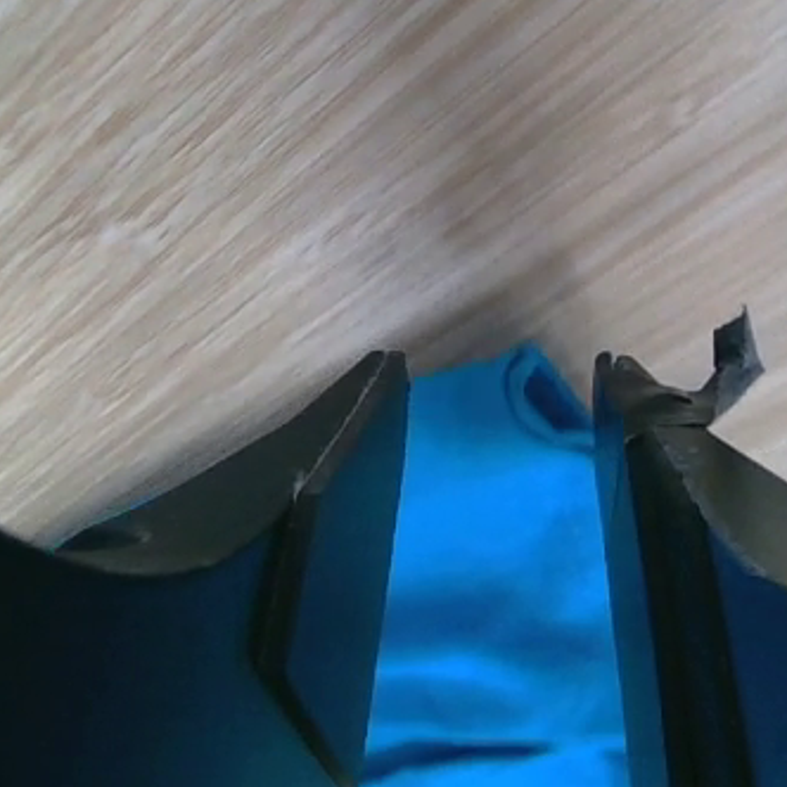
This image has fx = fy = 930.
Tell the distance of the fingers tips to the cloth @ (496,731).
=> It measures 107 millimetres.
